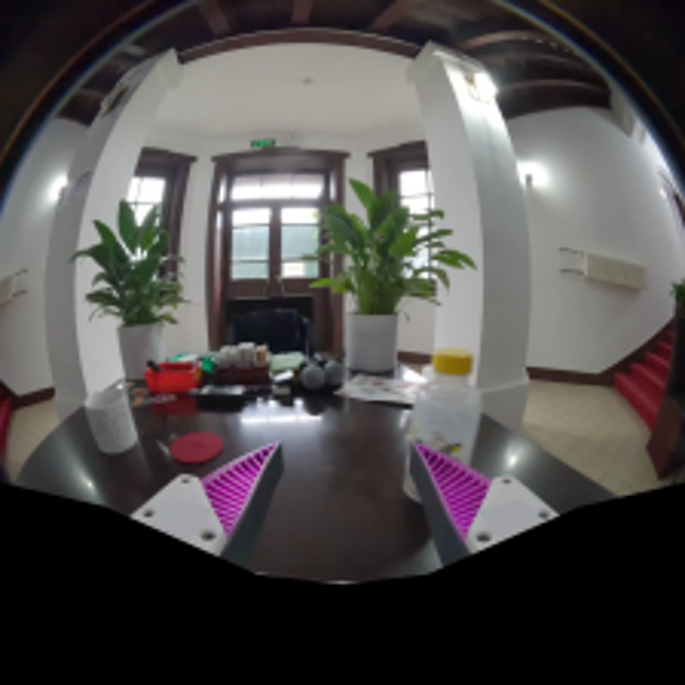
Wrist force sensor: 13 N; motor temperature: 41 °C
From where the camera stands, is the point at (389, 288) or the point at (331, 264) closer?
point at (389, 288)
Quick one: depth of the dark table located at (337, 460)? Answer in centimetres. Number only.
33.6
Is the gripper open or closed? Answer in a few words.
It is open.
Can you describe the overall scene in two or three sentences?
A gripper with two jaws reaches over a dark, shiny table holding assorted items in a white-walled room. Two potted plants stand near the far side of the table, in front of a wooden door and windows. Stairs with red steps can be seen to the right.
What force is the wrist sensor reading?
13 N
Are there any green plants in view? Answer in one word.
Yes
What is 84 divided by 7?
84 divided by 7 is 12.
